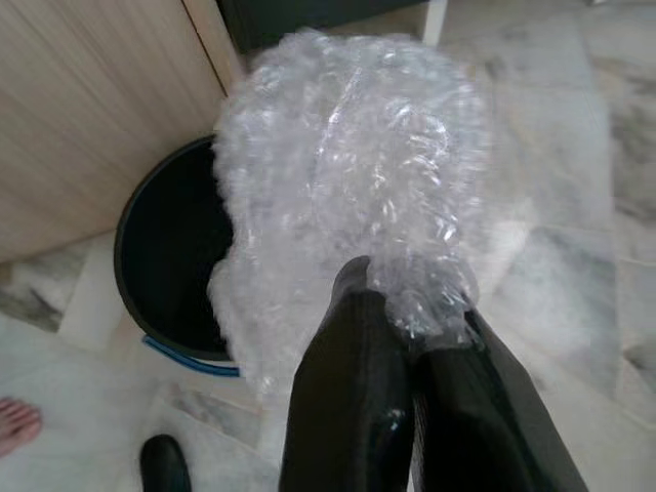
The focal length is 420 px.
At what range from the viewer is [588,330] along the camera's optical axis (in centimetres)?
68.4

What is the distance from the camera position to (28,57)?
1.197 ft

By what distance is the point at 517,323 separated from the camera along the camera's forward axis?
693 millimetres

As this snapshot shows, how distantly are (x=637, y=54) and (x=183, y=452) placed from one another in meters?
1.155

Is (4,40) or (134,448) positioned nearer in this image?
(4,40)

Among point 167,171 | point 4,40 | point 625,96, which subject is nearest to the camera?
point 4,40

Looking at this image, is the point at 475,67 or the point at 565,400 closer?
the point at 565,400

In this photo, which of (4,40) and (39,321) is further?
(39,321)

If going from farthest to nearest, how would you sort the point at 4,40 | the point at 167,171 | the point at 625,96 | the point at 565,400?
the point at 625,96 > the point at 565,400 > the point at 167,171 > the point at 4,40

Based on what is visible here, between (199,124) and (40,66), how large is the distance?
0.573ft

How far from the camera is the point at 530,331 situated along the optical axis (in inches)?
27.10

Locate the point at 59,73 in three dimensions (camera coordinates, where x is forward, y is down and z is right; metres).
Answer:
(0.389, -0.163, -0.256)

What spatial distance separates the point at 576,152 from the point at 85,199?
34.47 inches

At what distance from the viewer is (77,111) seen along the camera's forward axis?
437 millimetres

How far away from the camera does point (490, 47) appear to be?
2.833 feet

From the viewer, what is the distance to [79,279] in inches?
30.09

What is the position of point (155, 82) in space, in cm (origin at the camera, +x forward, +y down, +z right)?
(43.4, -17.1, -18.4)

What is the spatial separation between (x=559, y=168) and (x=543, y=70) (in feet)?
0.728

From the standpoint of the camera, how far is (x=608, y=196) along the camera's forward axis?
0.770 metres

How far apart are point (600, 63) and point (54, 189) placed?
102.5 cm

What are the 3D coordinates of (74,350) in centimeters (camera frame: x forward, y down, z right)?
(72.4, 18.7, -45.0)

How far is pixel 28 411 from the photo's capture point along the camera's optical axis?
69.4cm

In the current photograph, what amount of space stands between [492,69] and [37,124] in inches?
31.89
